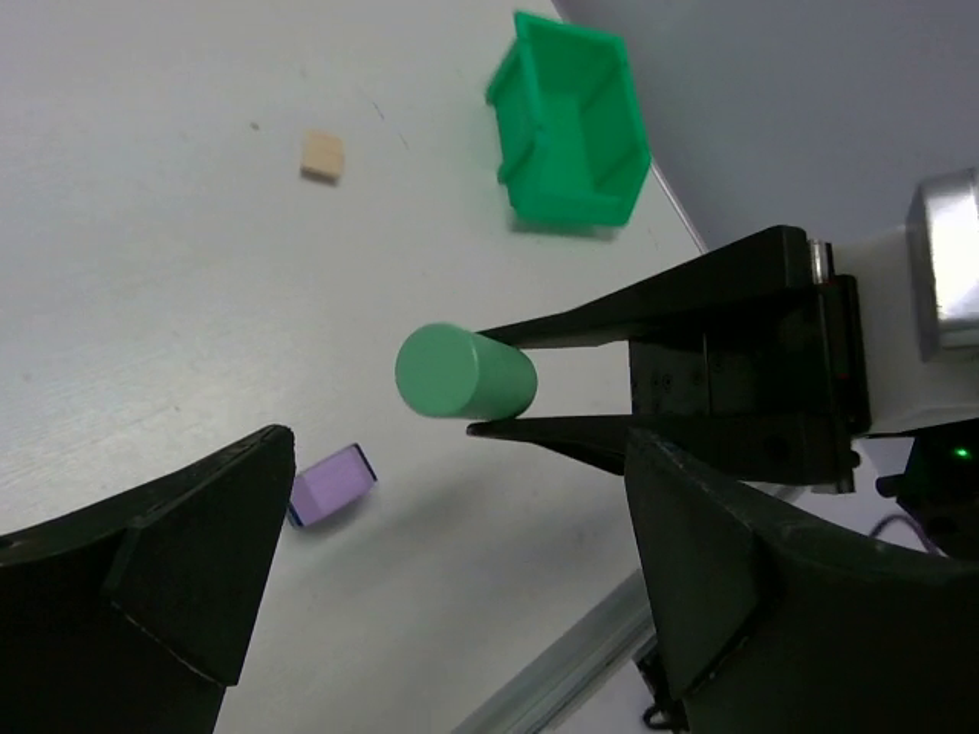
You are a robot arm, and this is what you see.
Which sideways direction is away from the lilac block located at x=341, y=477 for the gripper, left or right? Answer: Right
Is the mint green cylinder more than 3cm from where the gripper's forward line would pass? Answer: No
In comparison to the lilac block located at x=341, y=477, how is the mint green cylinder placed relative to the camera: farther or closer? Answer: Closer
